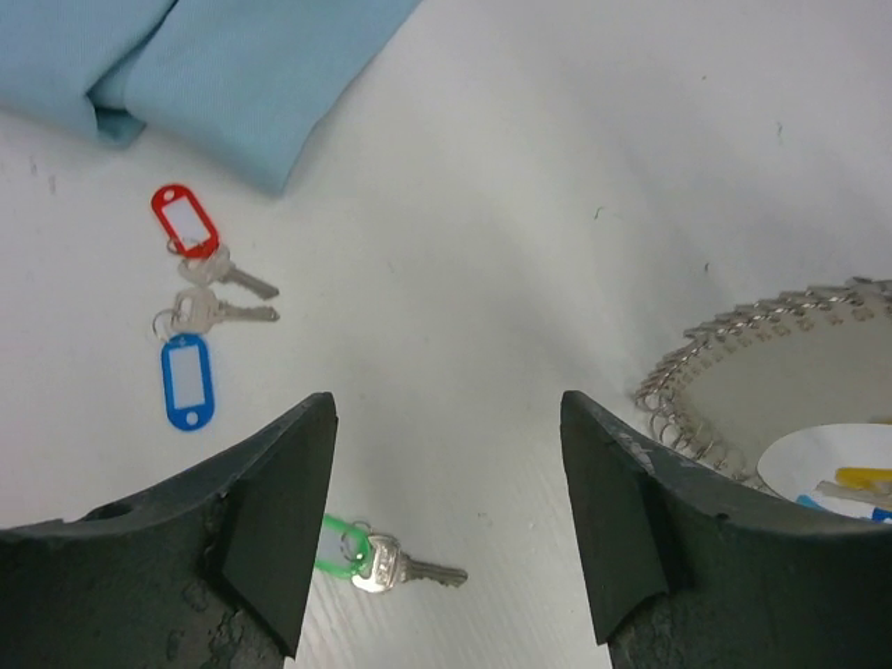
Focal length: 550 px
- Jaw opening for the blue-tagged key at [184, 354] in cm? Answer in JSON.
- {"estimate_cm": 2.2}
- How long is it, the blue-tagged key at [184, 354] in cm? Answer in JSON.
- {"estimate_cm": 4.7}
- how wide the red-tagged key at [187, 223] is in cm? Answer in JSON.
- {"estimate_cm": 2.2}
- Could you estimate how far the light-blue cloth is from the camera in cm? Answer in JSON.
- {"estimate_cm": 27.2}
